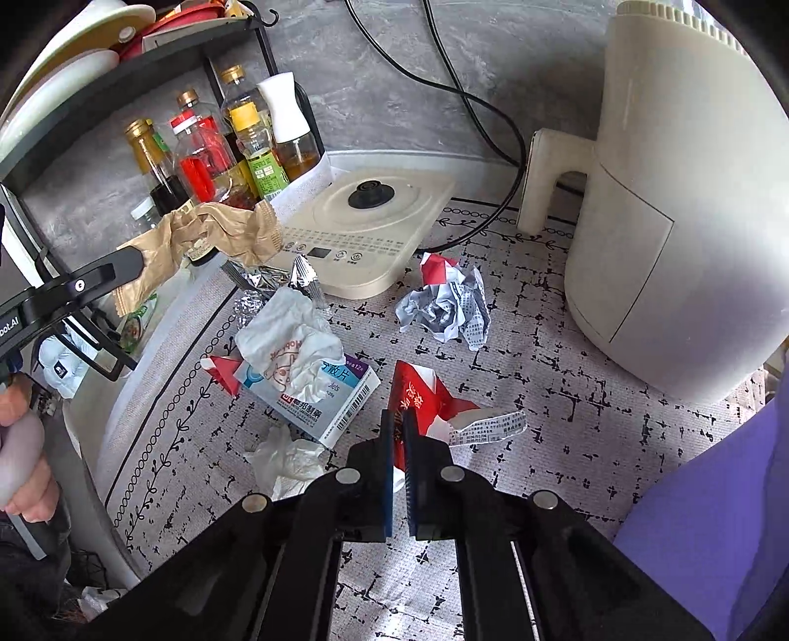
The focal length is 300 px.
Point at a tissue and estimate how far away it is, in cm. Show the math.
Pixel: (289, 341)
Opposite edges: (267, 380), (325, 318)
Span in pixels = √((325 - 267)² + (380 - 318)²) = 85 px
True span ≈ 6.4 cm
Depth = focal length · true span / span in pixels = 300 · 6.4 / 85 = 22.6 cm
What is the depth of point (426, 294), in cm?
21.0
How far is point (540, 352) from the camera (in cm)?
21.7
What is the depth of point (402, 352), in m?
0.24
